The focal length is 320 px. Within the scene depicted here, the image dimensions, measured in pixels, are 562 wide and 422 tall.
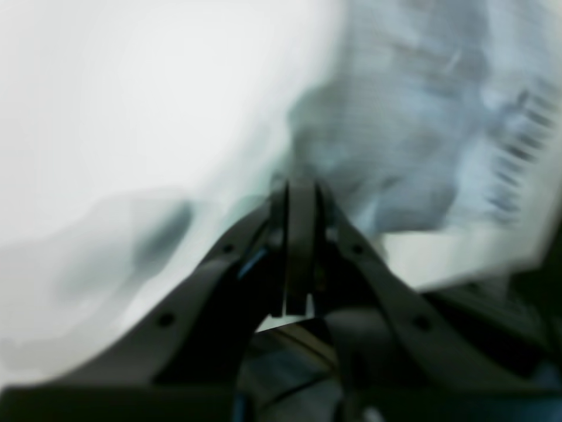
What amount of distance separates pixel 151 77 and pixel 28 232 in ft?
0.248

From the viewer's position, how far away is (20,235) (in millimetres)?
125

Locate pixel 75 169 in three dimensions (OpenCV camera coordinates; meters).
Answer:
(-0.079, -0.016, 0.128)

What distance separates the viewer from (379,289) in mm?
72

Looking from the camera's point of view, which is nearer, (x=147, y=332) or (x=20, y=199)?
(x=147, y=332)

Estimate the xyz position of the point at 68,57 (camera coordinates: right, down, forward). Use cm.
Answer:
(-7.4, -5.4, 11.7)

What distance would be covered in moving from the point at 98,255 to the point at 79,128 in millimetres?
53

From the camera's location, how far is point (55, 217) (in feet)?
0.423

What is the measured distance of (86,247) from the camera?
137mm

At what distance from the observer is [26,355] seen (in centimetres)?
13.6

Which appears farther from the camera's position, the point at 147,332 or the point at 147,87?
the point at 147,87

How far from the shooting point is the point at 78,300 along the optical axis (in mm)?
141

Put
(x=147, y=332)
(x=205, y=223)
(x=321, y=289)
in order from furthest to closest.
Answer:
(x=205, y=223) → (x=321, y=289) → (x=147, y=332)

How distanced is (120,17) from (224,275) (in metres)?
0.105

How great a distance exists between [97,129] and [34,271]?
0.061 metres

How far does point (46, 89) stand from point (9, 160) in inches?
1.10

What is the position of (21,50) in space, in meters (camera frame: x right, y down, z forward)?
(-0.085, -0.053, 0.110)

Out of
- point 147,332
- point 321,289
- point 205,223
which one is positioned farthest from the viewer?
point 205,223

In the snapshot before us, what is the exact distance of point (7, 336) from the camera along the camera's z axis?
0.429 feet

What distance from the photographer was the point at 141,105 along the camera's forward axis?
13.2 centimetres

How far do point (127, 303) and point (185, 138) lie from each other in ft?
0.267

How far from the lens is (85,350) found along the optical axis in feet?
0.487
